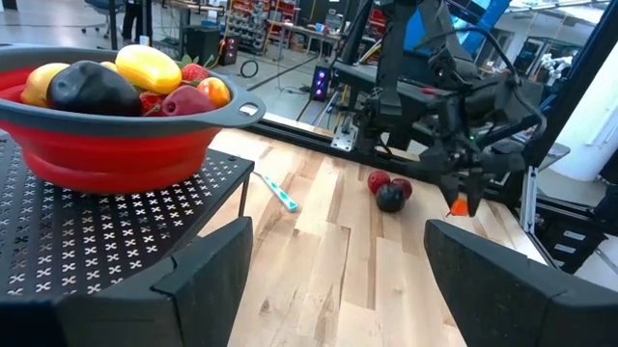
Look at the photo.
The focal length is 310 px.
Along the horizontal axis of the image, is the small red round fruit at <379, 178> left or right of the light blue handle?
right
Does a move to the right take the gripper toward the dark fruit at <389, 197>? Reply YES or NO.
YES
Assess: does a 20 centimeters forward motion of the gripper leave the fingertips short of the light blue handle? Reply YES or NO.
YES
